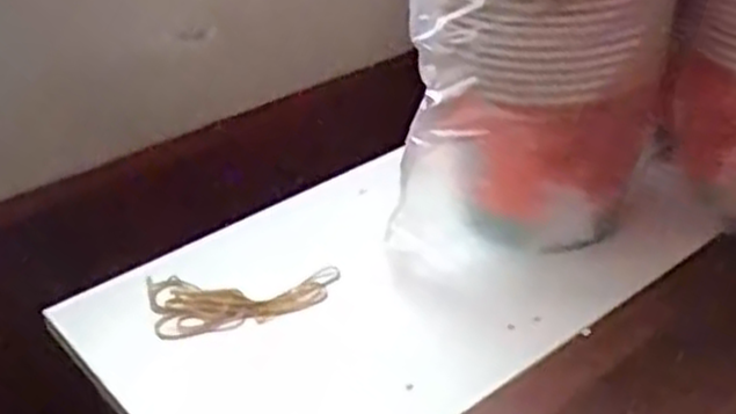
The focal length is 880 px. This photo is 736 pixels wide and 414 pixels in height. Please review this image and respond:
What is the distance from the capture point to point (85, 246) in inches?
37.74

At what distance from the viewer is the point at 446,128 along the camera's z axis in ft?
1.978

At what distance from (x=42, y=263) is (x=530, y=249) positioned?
1.780 ft

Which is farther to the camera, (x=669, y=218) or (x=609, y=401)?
(x=669, y=218)

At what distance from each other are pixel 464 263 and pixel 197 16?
1.918 feet

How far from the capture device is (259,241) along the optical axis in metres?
0.716

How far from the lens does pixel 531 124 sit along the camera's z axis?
60.2cm

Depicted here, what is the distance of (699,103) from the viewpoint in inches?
24.25

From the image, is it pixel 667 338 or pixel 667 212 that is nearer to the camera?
pixel 667 338

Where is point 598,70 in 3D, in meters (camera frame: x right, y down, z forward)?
(0.156, -0.093, 0.589)

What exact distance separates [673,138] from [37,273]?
0.653 m

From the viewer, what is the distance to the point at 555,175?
62.1 centimetres

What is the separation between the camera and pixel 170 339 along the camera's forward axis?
0.613 m

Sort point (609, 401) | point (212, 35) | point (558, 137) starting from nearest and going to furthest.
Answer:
point (609, 401) → point (558, 137) → point (212, 35)

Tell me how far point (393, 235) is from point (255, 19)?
0.562m

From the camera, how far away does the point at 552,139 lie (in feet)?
1.994

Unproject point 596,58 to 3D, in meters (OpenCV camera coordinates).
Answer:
(0.153, -0.100, 0.584)

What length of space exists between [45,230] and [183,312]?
1.118 ft

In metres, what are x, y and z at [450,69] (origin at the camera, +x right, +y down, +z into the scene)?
(0.056, -0.094, 0.593)

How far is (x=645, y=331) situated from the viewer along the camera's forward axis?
58.0 centimetres

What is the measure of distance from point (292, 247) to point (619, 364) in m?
0.274

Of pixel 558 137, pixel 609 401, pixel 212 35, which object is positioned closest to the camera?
pixel 609 401

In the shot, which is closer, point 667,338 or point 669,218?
point 667,338
